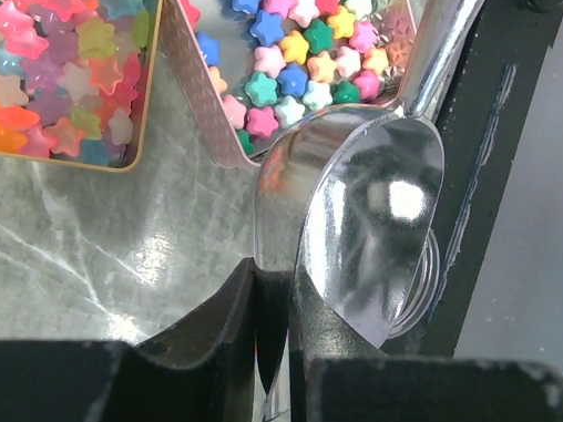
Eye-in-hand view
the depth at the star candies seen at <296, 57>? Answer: Depth: 31.3 cm.
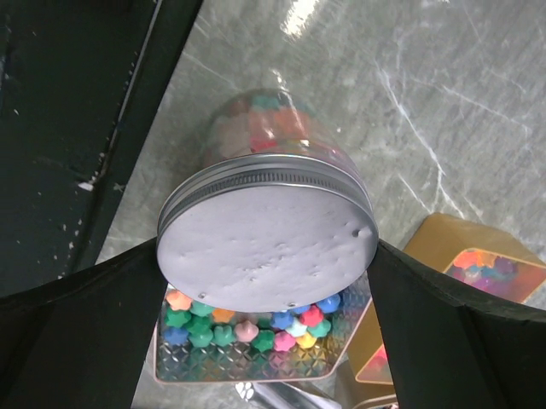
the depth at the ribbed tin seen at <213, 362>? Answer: Depth: 32.9 cm.
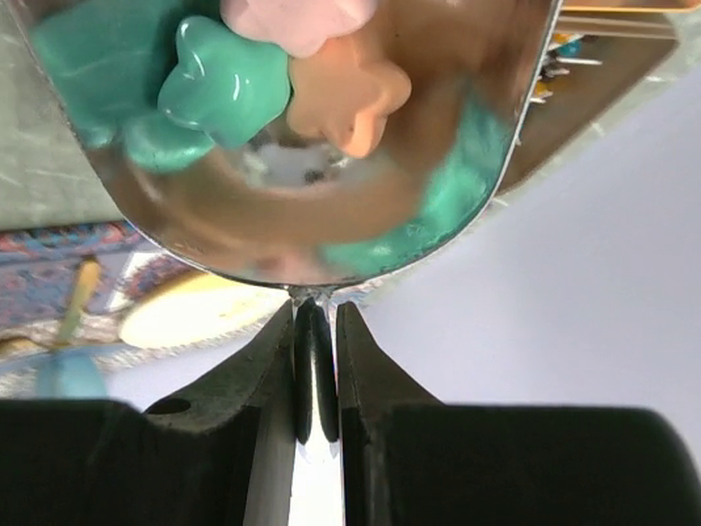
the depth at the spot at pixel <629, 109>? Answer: Depth: 56.9 cm.
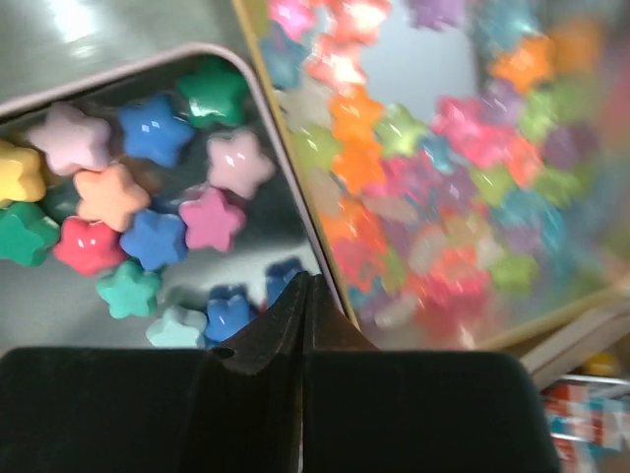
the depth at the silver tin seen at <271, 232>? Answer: Depth: 16.0 cm.
